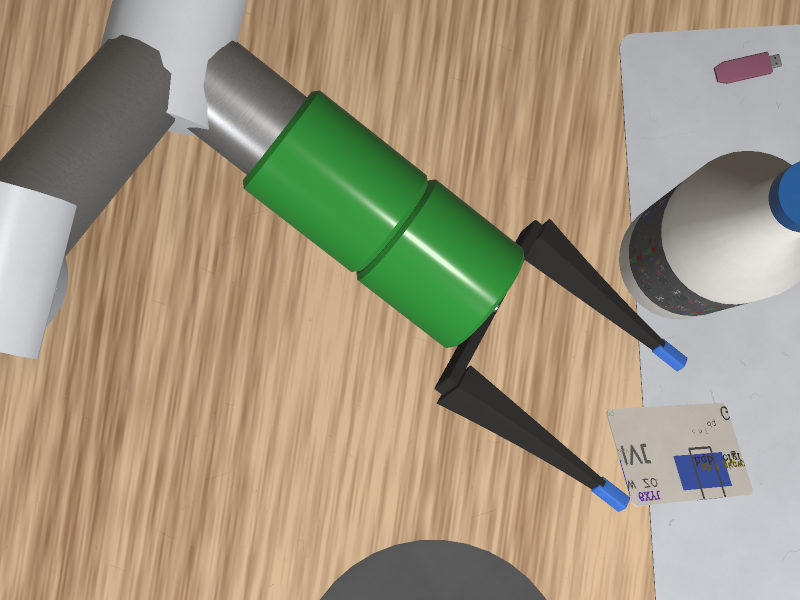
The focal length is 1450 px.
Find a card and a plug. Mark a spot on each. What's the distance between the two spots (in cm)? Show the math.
Card: at (678, 453), depth ≈ 78.4 cm
Plug: at (746, 67), depth ≈ 92.2 cm
Offset in the image plane ≈ 24.1 cm
Depth offset = 92.2 - 78.4 = 13.8 cm
Total distance = sqrt(offset in the image plane^2 + depth offset^2) = sqrt(24.1^2 + 13.8^2) = 27.8 cm
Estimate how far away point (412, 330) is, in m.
0.919
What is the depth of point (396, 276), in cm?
73.1
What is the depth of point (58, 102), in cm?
68.2
